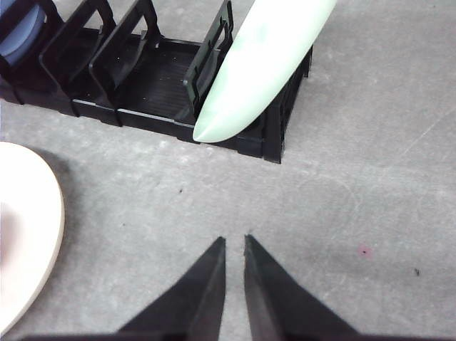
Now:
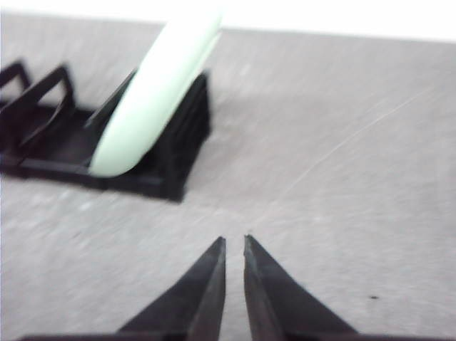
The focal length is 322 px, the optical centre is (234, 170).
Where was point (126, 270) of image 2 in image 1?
[232, 233]
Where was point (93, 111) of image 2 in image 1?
[178, 41]
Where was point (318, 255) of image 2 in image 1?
[437, 238]
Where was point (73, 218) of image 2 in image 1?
[174, 172]
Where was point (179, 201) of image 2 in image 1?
[278, 160]
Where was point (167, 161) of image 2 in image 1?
[273, 125]
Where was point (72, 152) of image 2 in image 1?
[163, 94]
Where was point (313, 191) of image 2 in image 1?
[435, 155]
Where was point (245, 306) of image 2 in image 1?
[353, 286]
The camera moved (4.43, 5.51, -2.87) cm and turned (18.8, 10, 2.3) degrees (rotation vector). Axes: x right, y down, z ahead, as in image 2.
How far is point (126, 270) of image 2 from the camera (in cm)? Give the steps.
Match in image 1: (232, 233)
Lens distortion: small
Corrected for the turn = (232, 233) rotated by (-18.8, -10, -2.3) degrees = (176, 359)
Parallax in y = 359 − 270 = 89 px
Pixels from centre = 359 − 170 = 189 px
Depth = (focal length × move down − pixels from centre × move ahead) ÷ parallax = (322 × 5.51 − 189 × (-2.87)) ÷ 89 = (1774.22 − (-542.43)) ÷ 89 = 2316.65 ÷ 89 = 26.0 cm
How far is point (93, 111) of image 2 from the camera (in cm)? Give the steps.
Match in image 1: (178, 41)
Lens distortion: small
Corrected for the turn = (178, 41) rotated by (-18.8, -10, -2.3) degrees = (121, 153)
Parallax in y = 153 − 111 = 42 px
Pixels from centre = 153 − 170 = -17 px
Depth = (focal length × move down − pixels from centre × move ahead) ÷ parallax = (322 × 5.51 − (-17) × (-2.87)) ÷ 42 = (1774.22 − 48.79) ÷ 42 = 1725.43 ÷ 42 = 41.1 cm
